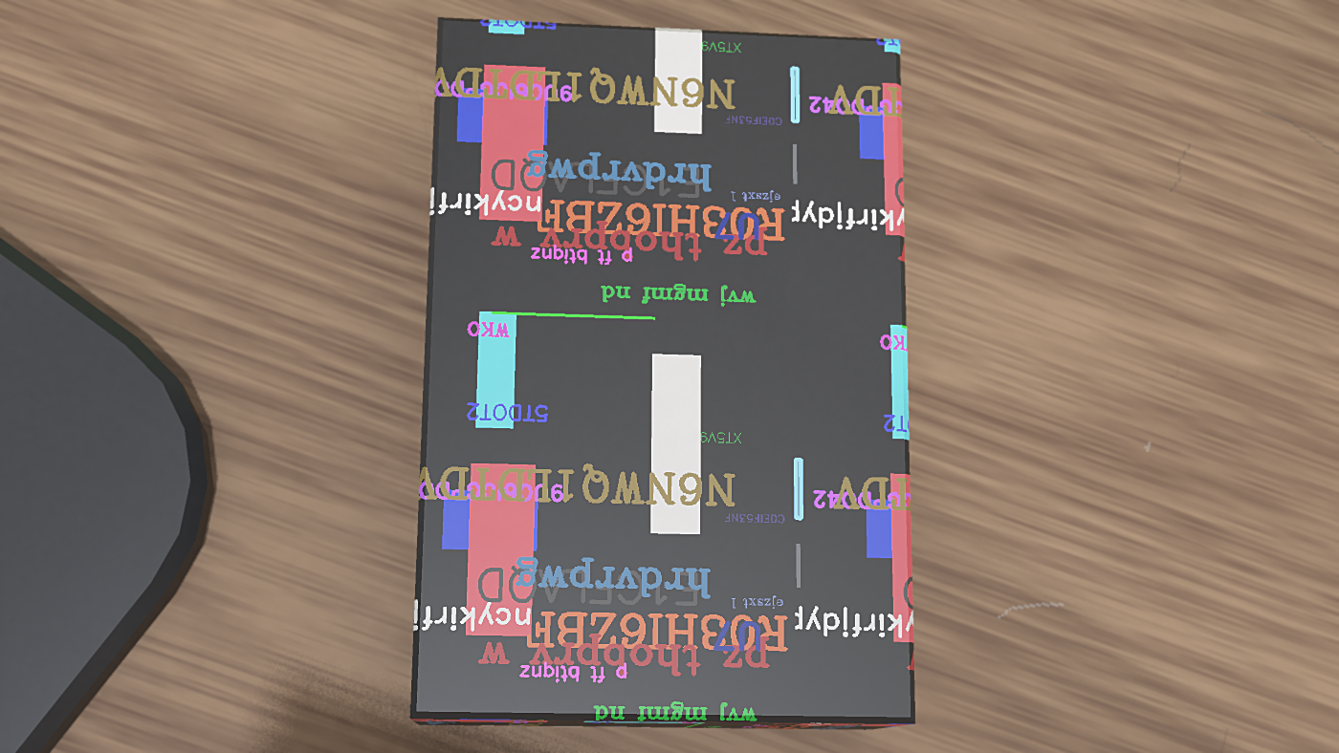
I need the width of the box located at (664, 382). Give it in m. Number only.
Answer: 0.06
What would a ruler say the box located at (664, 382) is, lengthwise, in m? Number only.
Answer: 0.09
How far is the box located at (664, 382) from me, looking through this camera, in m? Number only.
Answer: 0.23
